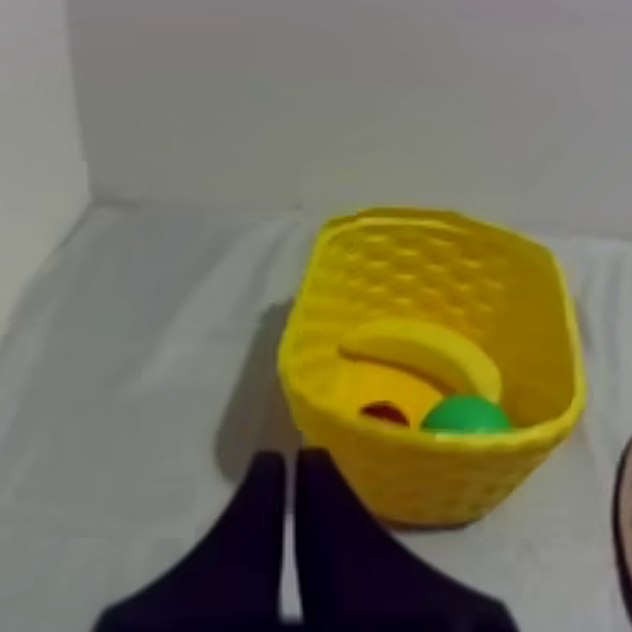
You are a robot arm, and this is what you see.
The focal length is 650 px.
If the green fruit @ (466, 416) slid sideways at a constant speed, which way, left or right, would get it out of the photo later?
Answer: Left.
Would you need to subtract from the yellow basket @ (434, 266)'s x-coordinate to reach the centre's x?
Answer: Yes.
